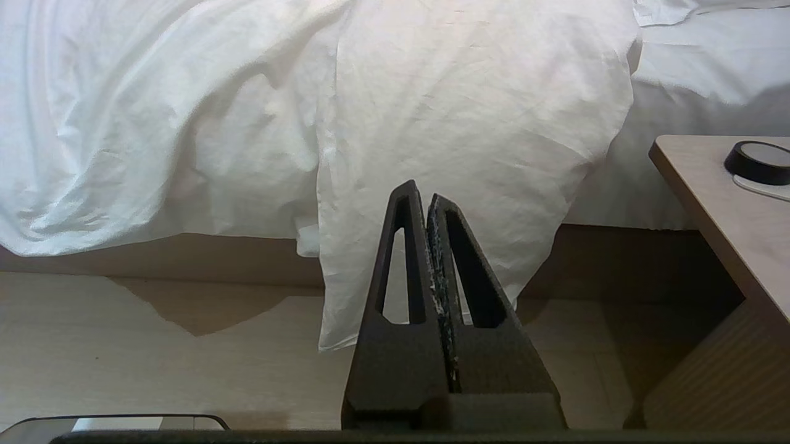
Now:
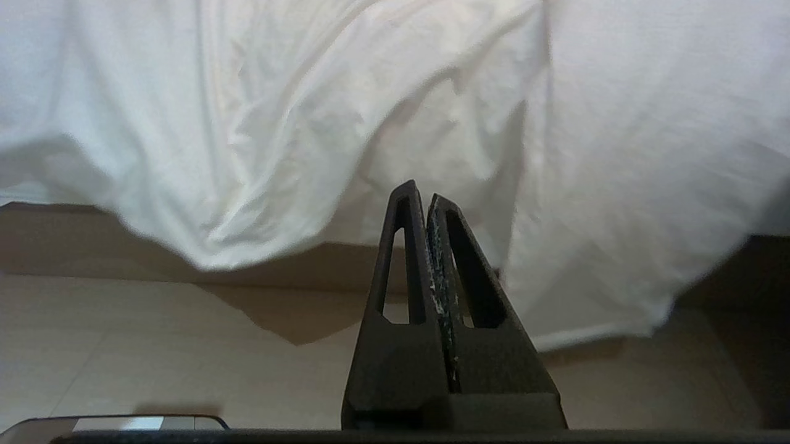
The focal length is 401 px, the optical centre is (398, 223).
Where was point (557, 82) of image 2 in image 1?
[341, 76]
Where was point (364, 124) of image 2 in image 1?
[177, 118]
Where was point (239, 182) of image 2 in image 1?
[68, 172]
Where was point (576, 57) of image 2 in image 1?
[361, 52]
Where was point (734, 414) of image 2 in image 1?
[608, 400]
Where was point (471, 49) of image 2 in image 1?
[280, 44]
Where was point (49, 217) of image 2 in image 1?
out of view
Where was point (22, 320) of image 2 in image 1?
out of view
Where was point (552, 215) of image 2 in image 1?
[346, 203]
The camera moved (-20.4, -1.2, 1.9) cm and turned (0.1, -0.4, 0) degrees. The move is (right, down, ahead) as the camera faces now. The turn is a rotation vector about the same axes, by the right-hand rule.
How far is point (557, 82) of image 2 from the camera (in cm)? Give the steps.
In image 1: (341, 76)
Lens distortion: small
With the camera's turn undone = (341, 76) rotated by (-0.1, 0.4, 0) degrees = (344, 77)
Shift in x = 344 - 557 = -213 px
Pixels from centre = 344 - 398 = -54 px
Depth = (focal length * move right - pixels from centre * move ahead) / shift = (401 * (-20.4) - (-54) * 1.9) / (-213) = (-8180.4 - (-102.6)) / (-213) = -8077.8 / (-213) = 37.9 cm
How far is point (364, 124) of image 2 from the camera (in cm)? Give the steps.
In image 1: (177, 118)
Lens distortion: small
With the camera's turn undone = (177, 118) rotated by (-0.1, 0.4, 0) degrees = (181, 119)
Shift in x = 181 - 364 = -183 px
Pixels from centre = 181 - 398 = -217 px
Depth = (focal length * move right - pixels from centre * move ahead) / shift = (401 * (-20.4) - (-217) * 1.9) / (-183) = (-8180.4 - (-412.3)) / (-183) = -7768.1 / (-183) = 42.4 cm
